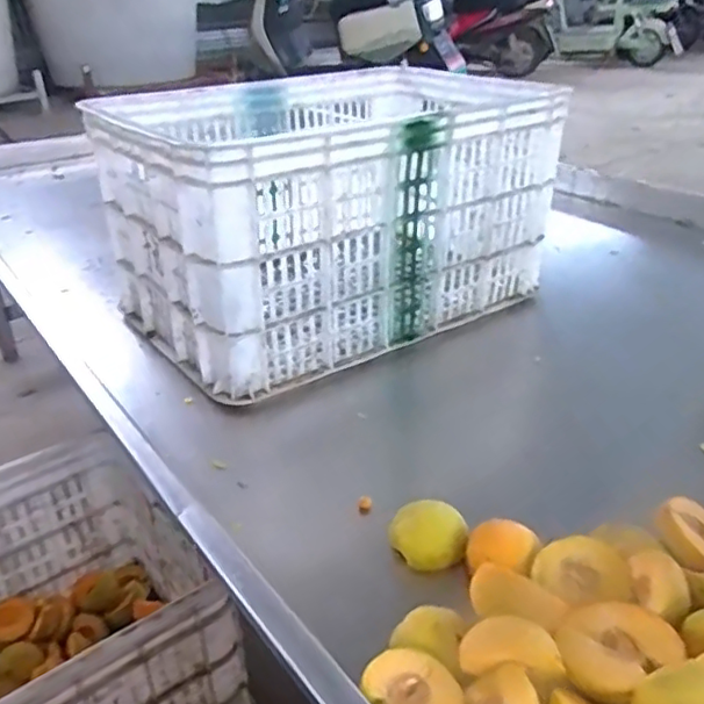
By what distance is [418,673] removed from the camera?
0.403 m

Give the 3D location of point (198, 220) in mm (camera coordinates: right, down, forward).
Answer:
(-143, -122, 622)

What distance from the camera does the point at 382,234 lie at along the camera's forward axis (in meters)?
0.744

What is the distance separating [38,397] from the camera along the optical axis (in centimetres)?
150.4

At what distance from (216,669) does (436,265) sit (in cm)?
52.4

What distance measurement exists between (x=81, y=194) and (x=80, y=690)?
131.5cm

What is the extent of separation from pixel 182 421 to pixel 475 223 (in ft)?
1.382

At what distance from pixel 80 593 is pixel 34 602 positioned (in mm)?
62

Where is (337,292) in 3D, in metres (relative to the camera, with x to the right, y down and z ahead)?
(-0.016, -0.065, 0.736)

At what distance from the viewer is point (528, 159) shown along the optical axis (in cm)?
83.9

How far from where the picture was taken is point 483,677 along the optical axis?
0.402 metres

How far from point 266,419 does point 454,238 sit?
31.5cm

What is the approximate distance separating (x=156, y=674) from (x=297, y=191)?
503mm

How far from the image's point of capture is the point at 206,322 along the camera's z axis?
0.687 meters

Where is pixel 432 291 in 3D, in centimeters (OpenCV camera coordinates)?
(9.9, -7.5, 83.3)

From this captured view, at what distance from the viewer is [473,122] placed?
749 millimetres

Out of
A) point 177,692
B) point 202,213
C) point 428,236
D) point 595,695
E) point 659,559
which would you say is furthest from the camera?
point 428,236

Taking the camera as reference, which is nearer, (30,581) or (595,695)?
(595,695)

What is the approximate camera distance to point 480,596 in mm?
451

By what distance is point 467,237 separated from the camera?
832 millimetres

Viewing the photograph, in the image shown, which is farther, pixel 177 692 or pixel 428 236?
pixel 428 236

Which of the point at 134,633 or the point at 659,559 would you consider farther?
the point at 134,633

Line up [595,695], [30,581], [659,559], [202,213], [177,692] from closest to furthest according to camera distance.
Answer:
[595,695] → [659,559] → [202,213] → [177,692] → [30,581]
